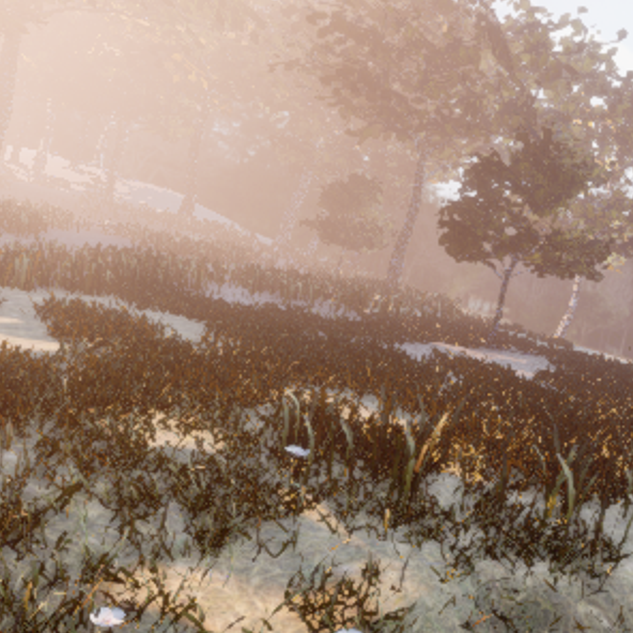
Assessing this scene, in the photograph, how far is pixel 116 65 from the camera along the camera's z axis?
7198cm

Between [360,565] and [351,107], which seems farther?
[351,107]

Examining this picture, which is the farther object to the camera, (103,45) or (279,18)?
(103,45)

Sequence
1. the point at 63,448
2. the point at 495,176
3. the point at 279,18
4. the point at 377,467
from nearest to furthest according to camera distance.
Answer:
the point at 63,448
the point at 377,467
the point at 495,176
the point at 279,18

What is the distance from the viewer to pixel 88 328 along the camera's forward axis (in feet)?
50.5

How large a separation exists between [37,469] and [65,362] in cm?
499

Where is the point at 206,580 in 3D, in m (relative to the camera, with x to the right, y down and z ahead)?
(-0.86, 2.21, 6.02)

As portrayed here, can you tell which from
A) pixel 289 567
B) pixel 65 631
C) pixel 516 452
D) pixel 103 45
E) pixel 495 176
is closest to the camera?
pixel 65 631

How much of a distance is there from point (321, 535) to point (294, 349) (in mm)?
8898

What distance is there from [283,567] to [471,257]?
22.7 meters

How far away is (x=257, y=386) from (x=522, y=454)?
465 cm

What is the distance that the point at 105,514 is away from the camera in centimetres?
701

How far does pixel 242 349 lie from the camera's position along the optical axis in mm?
15292

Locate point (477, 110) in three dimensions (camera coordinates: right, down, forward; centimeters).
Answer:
(881, -1107, 3553)

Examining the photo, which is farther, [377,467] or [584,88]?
[584,88]

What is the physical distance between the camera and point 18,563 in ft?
19.5

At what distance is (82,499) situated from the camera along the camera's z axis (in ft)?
23.8

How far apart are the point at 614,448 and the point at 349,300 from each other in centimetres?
1936

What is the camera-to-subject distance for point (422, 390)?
13.6 m

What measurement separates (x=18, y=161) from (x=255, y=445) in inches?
3252

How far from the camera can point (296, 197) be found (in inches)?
2562

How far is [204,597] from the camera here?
5.76 m

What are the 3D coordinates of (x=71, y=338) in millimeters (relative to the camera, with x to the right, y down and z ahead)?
(-4303, 399, 13610)
